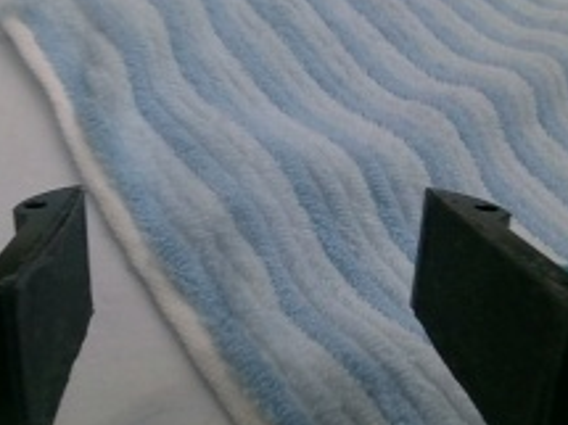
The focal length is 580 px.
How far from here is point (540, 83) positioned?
21.5cm

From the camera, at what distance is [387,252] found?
0.154m

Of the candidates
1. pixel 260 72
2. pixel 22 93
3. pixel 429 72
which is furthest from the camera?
pixel 429 72

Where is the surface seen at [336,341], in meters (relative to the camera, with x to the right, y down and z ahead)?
(0.012, 0.030, 0.136)

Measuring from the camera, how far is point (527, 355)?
0.080m

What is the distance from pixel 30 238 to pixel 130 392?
5.1 centimetres

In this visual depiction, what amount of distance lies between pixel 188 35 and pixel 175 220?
0.236 feet

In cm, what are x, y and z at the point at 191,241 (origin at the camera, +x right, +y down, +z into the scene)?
(-2.3, 0.7, 13.9)

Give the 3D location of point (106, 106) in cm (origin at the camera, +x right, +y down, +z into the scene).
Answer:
(-5.0, -3.0, 15.6)

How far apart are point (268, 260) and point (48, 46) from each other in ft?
0.305

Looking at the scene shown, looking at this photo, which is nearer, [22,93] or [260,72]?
[22,93]

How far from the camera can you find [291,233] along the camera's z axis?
0.149m

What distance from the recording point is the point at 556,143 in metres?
0.198

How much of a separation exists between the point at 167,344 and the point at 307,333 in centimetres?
3.2

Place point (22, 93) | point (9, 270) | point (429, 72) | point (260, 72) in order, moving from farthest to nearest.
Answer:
point (429, 72) > point (260, 72) > point (22, 93) > point (9, 270)

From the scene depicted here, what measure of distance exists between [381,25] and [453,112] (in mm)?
44

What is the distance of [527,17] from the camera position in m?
0.239

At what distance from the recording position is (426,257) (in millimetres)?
106

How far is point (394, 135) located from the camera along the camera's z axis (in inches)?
7.09

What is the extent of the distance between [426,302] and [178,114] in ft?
0.294

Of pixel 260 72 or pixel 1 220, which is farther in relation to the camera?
pixel 260 72

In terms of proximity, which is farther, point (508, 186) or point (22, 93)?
point (508, 186)

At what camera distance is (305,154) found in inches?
6.54
